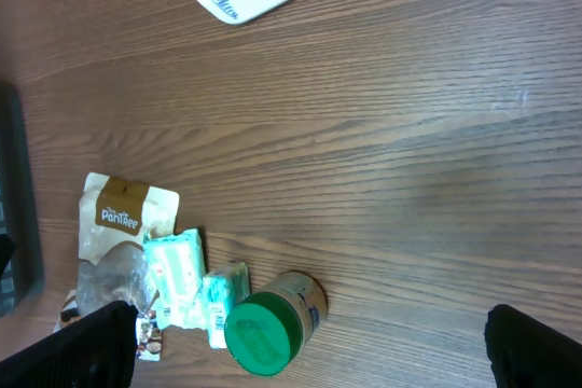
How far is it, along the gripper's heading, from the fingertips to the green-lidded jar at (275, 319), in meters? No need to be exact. 0.14 m
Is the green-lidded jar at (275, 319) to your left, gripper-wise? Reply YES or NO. YES
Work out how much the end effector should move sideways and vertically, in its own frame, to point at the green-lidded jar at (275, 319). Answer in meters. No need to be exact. 0.04 m to the left, 0.14 m down
